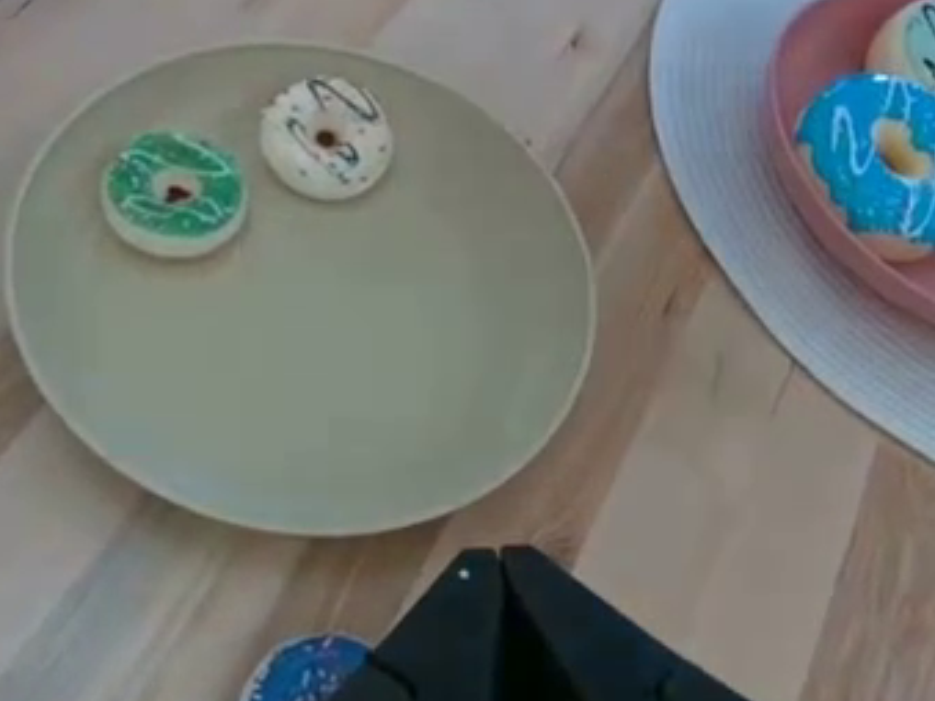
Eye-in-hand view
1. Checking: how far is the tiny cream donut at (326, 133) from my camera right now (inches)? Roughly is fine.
13
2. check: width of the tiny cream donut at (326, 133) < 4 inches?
yes
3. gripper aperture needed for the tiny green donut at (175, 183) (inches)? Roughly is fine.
2
